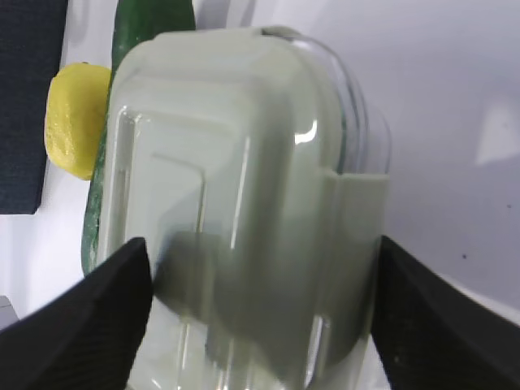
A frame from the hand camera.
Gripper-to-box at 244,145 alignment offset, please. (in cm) 0.3 to the left, 4.3 up
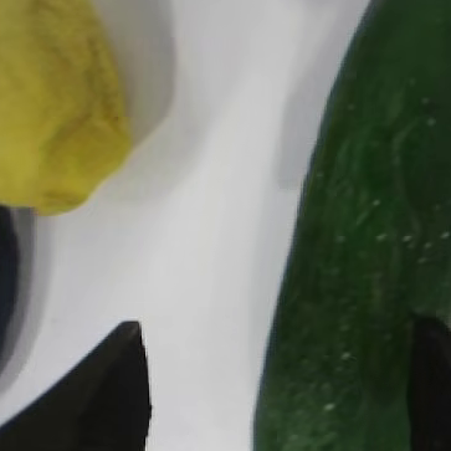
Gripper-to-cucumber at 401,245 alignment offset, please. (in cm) 2.5 to the right, 2.2 up
